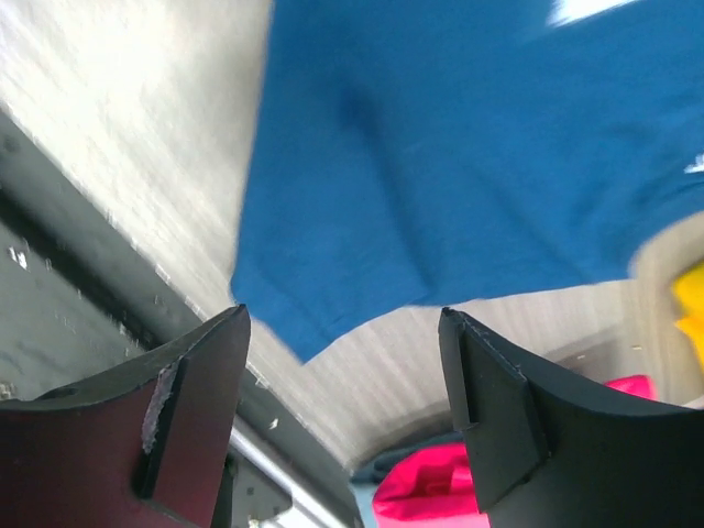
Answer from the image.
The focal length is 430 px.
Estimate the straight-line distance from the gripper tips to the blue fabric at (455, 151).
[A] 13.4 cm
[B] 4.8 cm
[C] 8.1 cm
[A] 13.4 cm

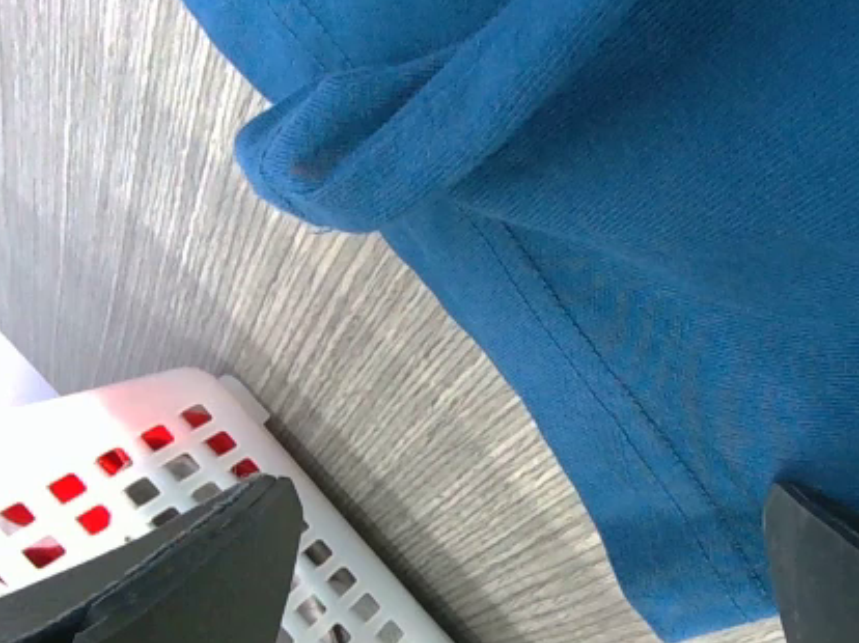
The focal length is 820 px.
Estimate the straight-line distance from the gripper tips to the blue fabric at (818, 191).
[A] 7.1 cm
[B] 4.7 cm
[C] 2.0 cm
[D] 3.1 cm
[A] 7.1 cm

